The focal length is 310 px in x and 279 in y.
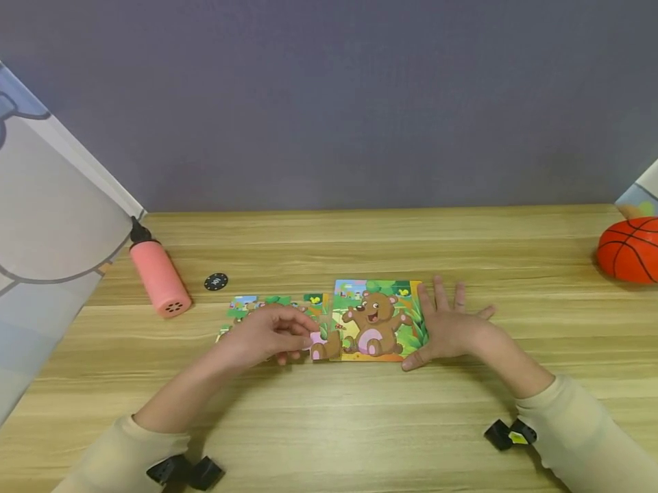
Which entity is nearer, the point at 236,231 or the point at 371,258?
the point at 371,258

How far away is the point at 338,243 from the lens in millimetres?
585

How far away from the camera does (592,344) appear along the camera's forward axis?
41.0 cm

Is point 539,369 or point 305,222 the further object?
point 305,222

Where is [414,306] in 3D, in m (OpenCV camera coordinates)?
(0.138, 0.108, 0.483)

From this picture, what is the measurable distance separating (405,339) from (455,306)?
0.093 meters

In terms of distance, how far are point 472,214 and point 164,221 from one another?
632 mm

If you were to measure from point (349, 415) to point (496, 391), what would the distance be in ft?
0.646

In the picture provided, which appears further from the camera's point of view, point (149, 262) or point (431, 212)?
point (431, 212)

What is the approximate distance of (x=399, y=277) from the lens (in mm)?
524

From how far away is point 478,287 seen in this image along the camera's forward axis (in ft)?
1.615

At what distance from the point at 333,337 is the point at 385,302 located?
4.24 inches

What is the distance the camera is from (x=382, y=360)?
432 millimetres

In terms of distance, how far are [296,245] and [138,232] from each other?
302 mm

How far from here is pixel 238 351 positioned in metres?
0.371

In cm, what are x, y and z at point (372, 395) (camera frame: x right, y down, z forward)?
(5.8, 22.0, 40.7)

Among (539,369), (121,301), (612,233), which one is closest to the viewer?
(539,369)

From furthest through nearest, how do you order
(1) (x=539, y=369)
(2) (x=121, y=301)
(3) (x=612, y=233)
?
(2) (x=121, y=301)
(3) (x=612, y=233)
(1) (x=539, y=369)

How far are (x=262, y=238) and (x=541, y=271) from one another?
51.8cm

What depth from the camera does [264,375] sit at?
1.458 feet

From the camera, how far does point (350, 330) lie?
46.8 cm

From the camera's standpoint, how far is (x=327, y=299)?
51.0 centimetres

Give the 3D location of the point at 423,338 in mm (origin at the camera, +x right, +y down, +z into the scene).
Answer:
(140, 152, 447)
